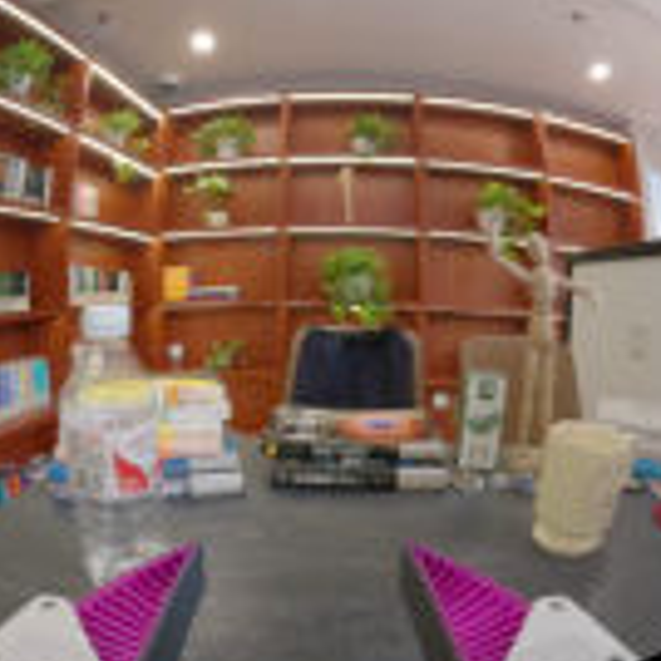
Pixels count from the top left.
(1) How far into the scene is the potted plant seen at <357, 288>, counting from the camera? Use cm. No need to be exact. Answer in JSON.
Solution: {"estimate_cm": 239}
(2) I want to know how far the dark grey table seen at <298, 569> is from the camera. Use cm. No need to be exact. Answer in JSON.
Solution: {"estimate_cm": 33}
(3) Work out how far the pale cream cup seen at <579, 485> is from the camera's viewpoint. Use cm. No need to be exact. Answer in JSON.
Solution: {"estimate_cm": 32}
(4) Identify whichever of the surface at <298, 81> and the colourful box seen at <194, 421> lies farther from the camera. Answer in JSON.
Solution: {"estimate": "surface at <298, 81>"}
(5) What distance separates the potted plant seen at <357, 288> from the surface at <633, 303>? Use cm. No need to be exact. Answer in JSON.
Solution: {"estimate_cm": 158}
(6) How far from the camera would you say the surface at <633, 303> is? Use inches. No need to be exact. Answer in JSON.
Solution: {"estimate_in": 39}
